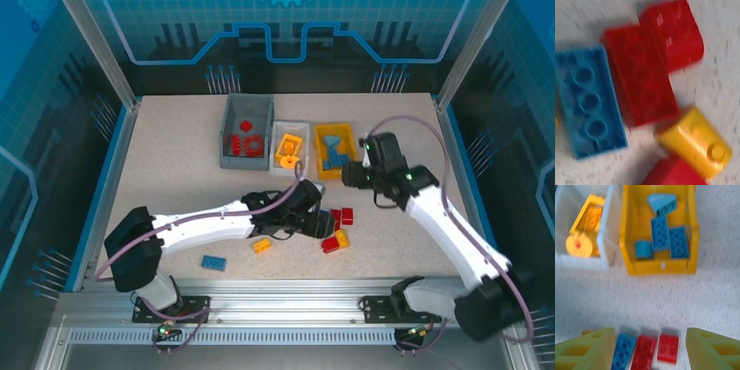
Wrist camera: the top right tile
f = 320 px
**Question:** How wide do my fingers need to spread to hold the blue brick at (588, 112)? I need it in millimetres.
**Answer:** 32 mm.

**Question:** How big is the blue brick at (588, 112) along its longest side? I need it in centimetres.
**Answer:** 6.3 cm.

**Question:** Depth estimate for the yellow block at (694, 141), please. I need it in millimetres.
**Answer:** 205 mm.

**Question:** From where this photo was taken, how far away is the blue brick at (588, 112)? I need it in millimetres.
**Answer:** 185 mm.

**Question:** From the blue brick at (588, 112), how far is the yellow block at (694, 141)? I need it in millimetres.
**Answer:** 68 mm.

